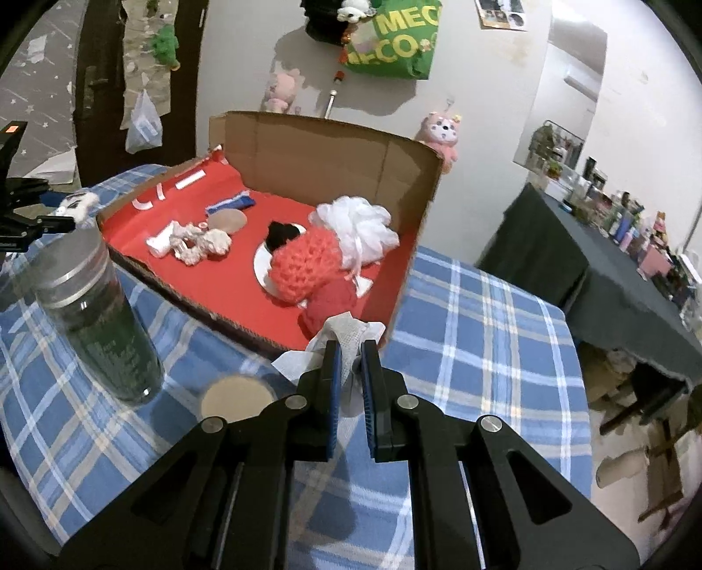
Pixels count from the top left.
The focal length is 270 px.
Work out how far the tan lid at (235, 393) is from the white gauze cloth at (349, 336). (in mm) It comes to 62 mm.
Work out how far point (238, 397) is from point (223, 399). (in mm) It comes to 8 mm.
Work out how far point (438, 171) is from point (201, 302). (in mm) It comes to 303 mm.
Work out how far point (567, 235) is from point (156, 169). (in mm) It comes to 1066 mm.
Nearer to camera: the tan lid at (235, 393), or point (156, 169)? It's the tan lid at (235, 393).
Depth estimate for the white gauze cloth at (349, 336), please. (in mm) Approximately 129 mm.
